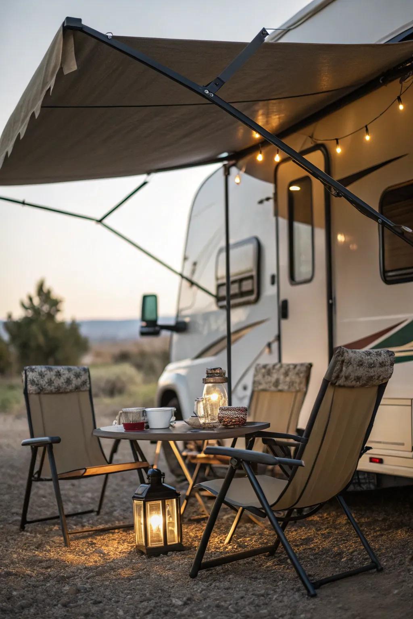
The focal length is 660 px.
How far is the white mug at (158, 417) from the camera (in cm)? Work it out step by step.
Edges: (146, 417), (175, 417)
True size ≈ 13.7 cm
Size in the image = 175 − 146 = 29 px
Distance from the camera = focal length × true size ÷ size in the image = 660 × 13.7 ÷ 29 = 311.8 cm
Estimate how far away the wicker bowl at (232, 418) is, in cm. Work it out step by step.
Edges: (217, 416), (247, 416)
True size ≈ 13.8 cm
Size in the image = 247 − 217 = 30 px
Distance from the camera = focal length × true size ÷ size in the image = 660 × 13.8 ÷ 30 = 303.6 cm
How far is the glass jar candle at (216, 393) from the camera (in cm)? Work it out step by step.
Edges: (215, 368), (214, 424)
True size ≈ 28.1 cm
Size in the image = √((215 − 214)² + (424 − 368)²) = 56 px
Distance from the camera = focal length × true size ÷ size in the image = 660 × 28.1 ÷ 56 = 331.2 cm
